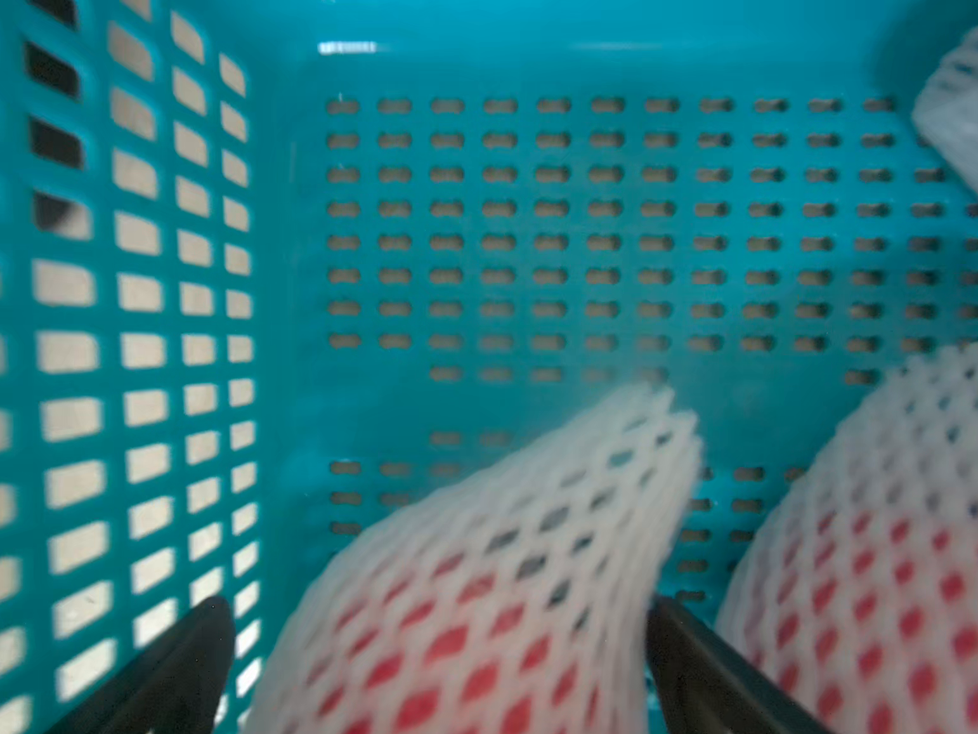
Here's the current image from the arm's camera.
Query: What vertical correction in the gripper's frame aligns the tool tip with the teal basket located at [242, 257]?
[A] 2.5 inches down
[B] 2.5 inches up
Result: B
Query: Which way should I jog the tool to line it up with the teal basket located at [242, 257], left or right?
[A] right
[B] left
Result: B
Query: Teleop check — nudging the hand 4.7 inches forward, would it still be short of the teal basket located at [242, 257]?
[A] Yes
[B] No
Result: B
